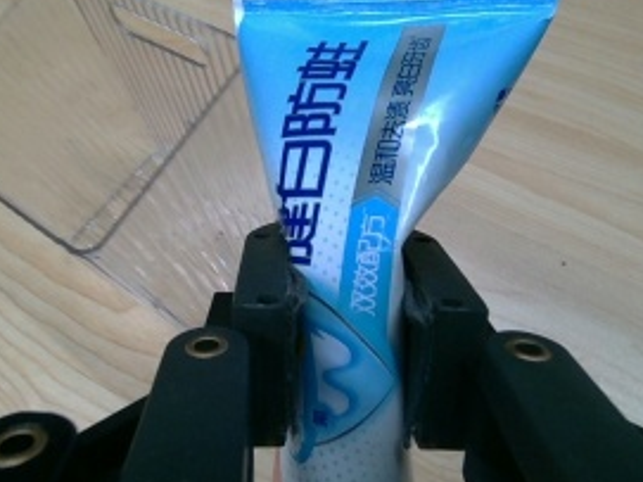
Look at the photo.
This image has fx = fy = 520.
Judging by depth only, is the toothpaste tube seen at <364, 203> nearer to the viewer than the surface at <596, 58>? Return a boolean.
true
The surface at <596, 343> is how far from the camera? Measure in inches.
about 9.1 inches
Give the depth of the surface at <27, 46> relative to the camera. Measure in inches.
about 8.3 inches
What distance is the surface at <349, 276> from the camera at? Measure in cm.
about 8.5 centimeters
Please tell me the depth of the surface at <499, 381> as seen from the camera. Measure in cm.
about 6.8 centimeters
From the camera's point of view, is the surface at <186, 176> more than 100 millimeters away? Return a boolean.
true
